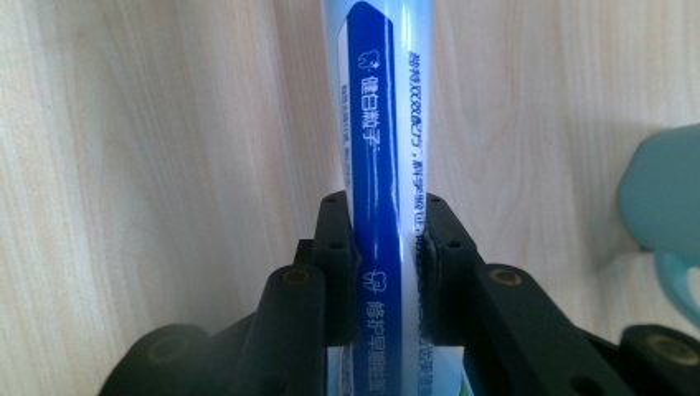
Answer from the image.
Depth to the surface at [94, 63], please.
147 mm

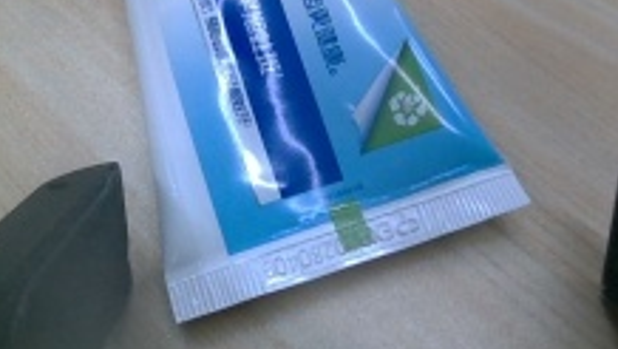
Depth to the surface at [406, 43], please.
106 mm

